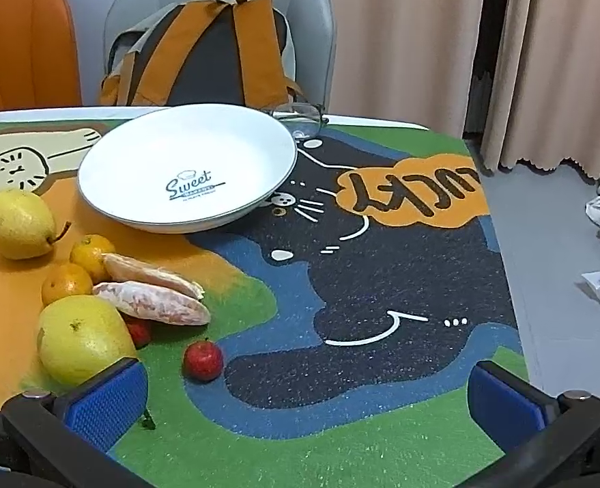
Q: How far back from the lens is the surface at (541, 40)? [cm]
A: 145.3 centimetres
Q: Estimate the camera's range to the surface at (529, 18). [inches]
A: 55.8 inches
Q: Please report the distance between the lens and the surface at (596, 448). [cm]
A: 7.5 centimetres
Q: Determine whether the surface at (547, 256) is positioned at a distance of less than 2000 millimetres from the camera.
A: yes
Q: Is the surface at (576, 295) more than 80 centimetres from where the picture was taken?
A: yes
